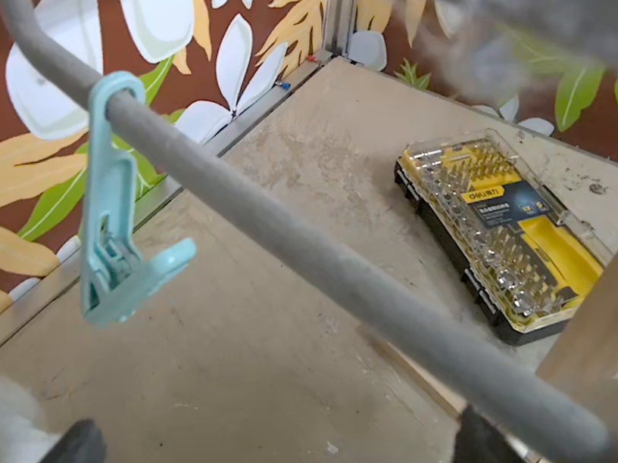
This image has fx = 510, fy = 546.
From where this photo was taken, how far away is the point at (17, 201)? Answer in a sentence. The range from the camera to the point at (17, 201) is 0.369 m.
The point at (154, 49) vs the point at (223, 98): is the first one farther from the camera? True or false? False
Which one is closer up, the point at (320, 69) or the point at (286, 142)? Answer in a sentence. The nearer to the camera, of the point at (320, 69) and the point at (286, 142), is the point at (286, 142).
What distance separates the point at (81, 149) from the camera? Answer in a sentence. The estimated depth of the point at (81, 149) from the camera is 0.401 m.
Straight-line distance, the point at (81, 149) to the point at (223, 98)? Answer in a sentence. Between the point at (81, 149) and the point at (223, 98), the distance is 0.192 m.
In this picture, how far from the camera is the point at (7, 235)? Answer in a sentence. From the viewpoint of this photo, the point at (7, 235) is 0.377 m away.
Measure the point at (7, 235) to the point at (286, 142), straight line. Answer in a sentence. Measured point to point, the point at (7, 235) and the point at (286, 142) are 0.276 m apart.
